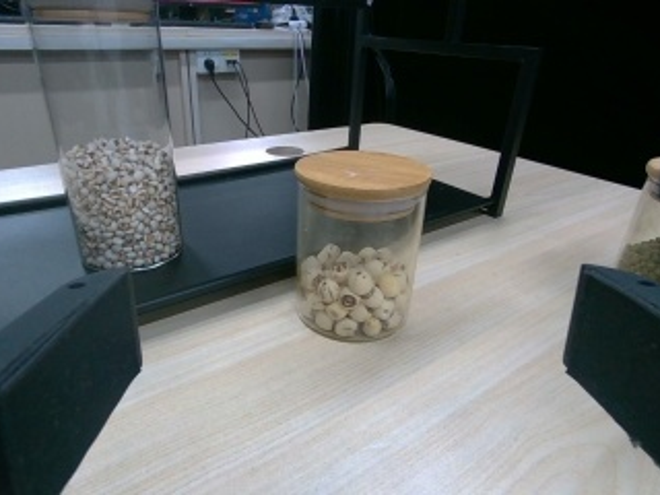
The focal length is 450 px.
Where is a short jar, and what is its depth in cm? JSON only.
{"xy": [357, 246], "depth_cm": 21.4}
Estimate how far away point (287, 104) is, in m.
2.086
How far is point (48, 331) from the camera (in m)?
0.068
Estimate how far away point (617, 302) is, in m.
0.079
